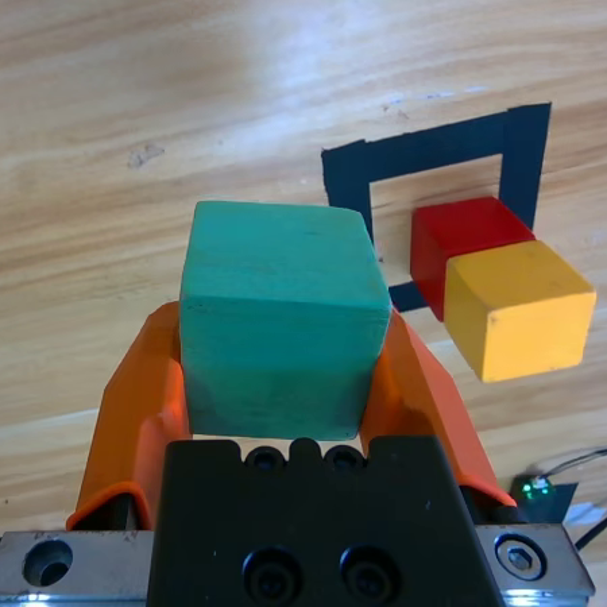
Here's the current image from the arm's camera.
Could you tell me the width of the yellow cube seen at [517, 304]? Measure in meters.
Roughly 0.06 m.
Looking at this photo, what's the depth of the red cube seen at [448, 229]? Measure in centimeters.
It's about 24 cm away.
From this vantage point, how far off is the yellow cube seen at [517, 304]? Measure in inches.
The depth is 8 in.
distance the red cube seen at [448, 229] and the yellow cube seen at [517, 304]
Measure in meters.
It comes to 0.06 m.
